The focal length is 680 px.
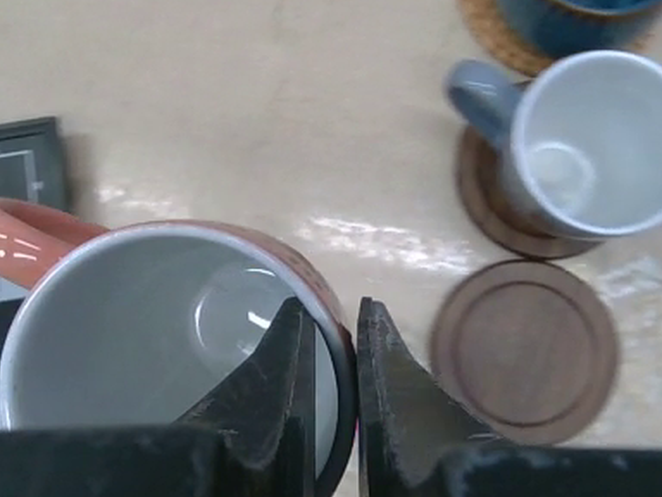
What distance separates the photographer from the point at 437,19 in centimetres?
34.8

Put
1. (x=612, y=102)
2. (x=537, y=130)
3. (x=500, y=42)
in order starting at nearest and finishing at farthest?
(x=612, y=102) < (x=537, y=130) < (x=500, y=42)

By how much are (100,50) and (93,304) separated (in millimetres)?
250

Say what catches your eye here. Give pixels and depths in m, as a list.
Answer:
- bare dark brown coaster (524, 346): 0.325 m

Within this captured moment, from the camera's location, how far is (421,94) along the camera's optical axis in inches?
13.58

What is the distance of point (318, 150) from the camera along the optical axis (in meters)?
0.346

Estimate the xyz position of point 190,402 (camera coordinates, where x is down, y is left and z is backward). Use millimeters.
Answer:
(41, 37, -182)

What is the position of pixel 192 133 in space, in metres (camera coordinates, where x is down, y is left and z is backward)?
(-0.059, 0.072, -0.350)

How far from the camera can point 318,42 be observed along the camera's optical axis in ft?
1.150

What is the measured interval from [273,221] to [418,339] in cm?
9.3

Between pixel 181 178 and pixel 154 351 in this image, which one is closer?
pixel 154 351

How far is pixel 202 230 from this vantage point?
131 mm

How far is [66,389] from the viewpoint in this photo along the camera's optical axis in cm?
14.5

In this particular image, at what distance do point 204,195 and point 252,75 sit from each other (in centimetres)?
6.8

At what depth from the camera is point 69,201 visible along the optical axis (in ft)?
1.104

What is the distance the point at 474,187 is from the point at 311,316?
22.1cm

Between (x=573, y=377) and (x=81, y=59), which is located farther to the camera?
(x=81, y=59)

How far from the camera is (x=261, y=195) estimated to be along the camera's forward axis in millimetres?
346
